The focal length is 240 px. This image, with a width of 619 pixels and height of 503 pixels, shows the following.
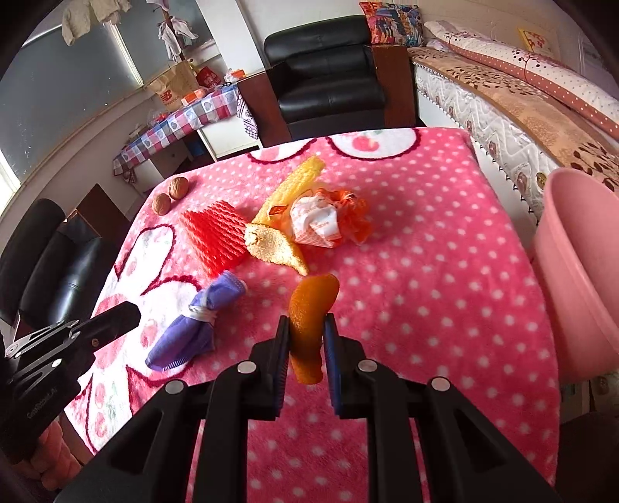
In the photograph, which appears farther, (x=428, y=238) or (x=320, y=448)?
(x=428, y=238)

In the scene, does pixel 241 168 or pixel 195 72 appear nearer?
pixel 241 168

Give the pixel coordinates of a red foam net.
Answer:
(217, 240)

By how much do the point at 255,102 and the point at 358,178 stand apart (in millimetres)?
1204

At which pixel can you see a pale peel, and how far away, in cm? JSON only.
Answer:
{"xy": [277, 250], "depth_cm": 19.5}

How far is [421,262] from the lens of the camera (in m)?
0.165

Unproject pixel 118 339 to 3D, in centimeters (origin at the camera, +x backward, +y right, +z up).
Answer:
(-20.4, -22.4, -9.1)

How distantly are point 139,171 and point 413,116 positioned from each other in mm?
2010

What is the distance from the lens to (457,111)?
1.956 ft

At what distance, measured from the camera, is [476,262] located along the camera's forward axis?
147mm

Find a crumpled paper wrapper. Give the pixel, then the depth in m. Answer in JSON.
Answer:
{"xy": [315, 224], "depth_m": 0.166}

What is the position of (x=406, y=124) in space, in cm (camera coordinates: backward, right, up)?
(-109.1, 55.6, 77.5)

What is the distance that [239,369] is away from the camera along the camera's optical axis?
7.9 cm

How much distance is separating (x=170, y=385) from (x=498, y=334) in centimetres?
17.8

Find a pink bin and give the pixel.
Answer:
[580, 271]

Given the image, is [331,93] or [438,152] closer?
[438,152]

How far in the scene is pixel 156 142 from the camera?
4.187 feet

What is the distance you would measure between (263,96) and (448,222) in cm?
127.8

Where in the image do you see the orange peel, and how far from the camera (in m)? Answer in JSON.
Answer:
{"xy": [310, 321], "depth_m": 0.116}

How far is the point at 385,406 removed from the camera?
60 mm

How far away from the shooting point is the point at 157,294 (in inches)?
8.93

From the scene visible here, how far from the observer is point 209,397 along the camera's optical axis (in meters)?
0.069
